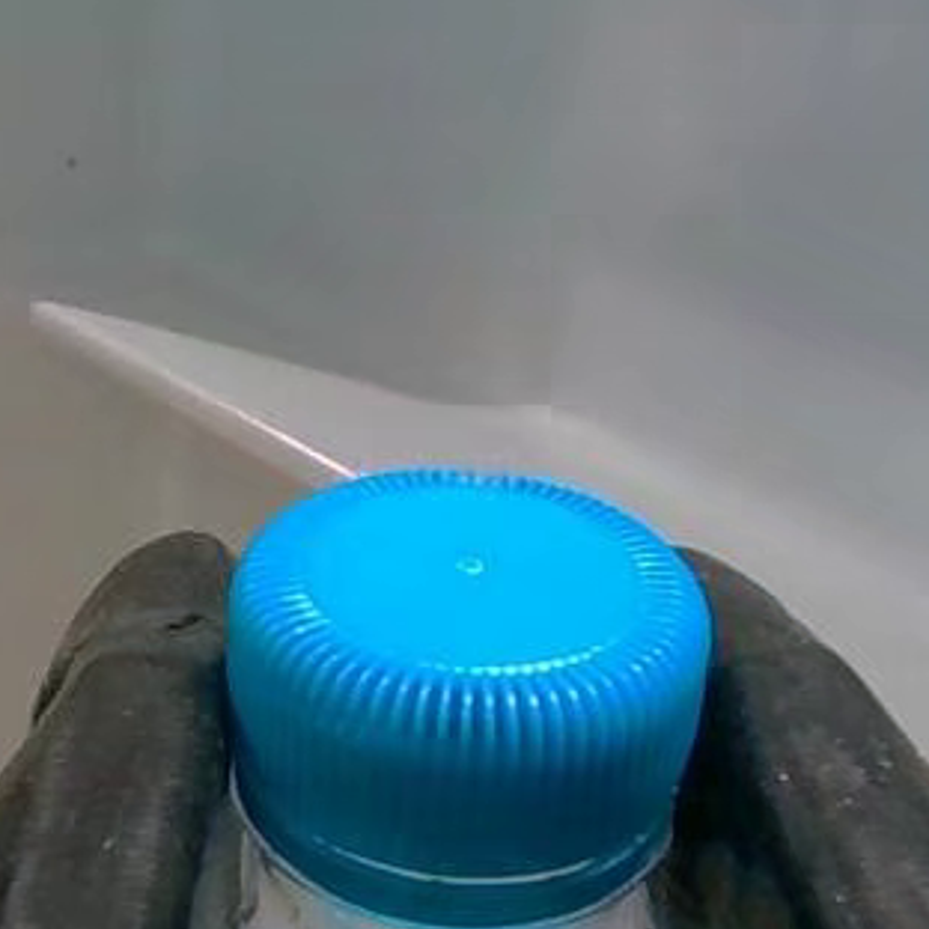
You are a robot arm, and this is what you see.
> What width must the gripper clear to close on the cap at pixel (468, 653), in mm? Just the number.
28
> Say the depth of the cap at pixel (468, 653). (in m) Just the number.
0.067
